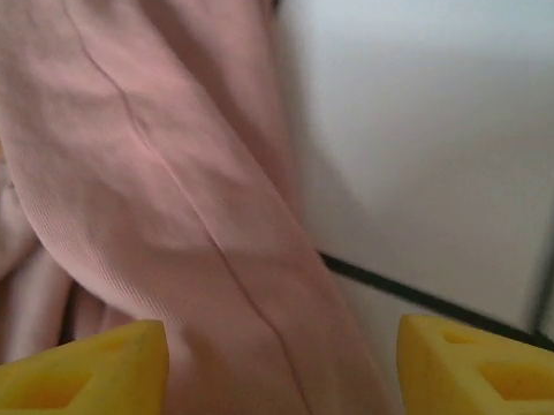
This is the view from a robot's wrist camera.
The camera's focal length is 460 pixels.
The gap between the jaw tips and the pink t-shirt at [168, 181] is about 5.8cm.
